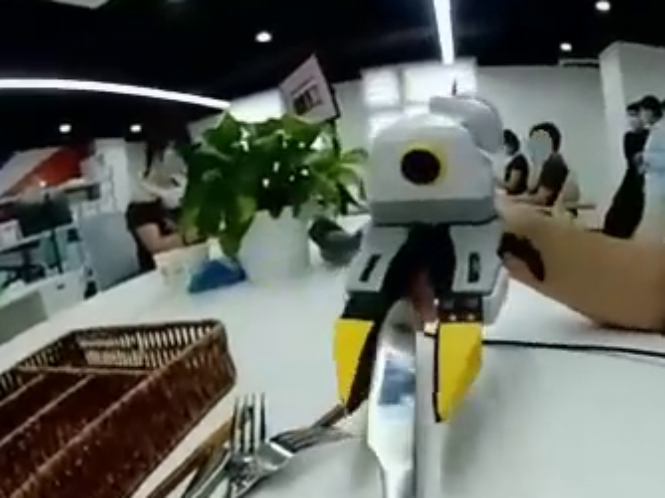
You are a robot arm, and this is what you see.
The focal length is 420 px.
**Question:** distance from the potted plant at <267, 178> to the point at <472, 62>?
**Answer:** 468.4 centimeters

**Question:** distance camera the potted plant at <267, 178>
**Answer:** 70.2 centimeters

**Question:** Find the real distance, not the image one, between the point at <654, 479> and the point at <458, 48>.
**Answer:** 509.6 centimeters

**Question:** What distance separates the point at <210, 473> from the camera?
**Answer:** 21.2 centimeters

**Question:** How far away from the viewer does the point at <156, 136> sit?
**Answer:** 154.0 centimeters

**Question:** Camera distance of the point at <654, 479>?
**Answer:** 13.7 centimeters

**Question:** What's the spatial distance between the point at <156, 136> and the point at <606, 132>?
**Answer:** 447.7 centimeters

**Question:** The point at <606, 132> vs the point at <472, 62>: is the first one farther from the camera? Answer yes or no.
**Answer:** no

